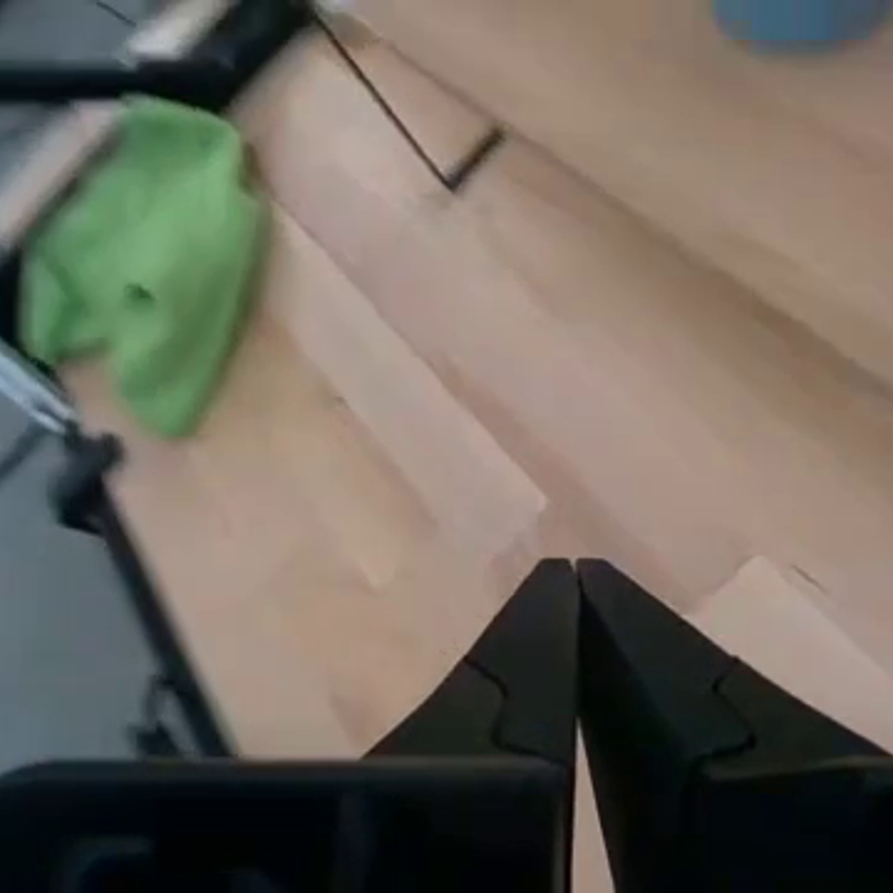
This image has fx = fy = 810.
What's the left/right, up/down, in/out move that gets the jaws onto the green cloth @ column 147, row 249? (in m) left 0.224; up 0.003; forward 0.386
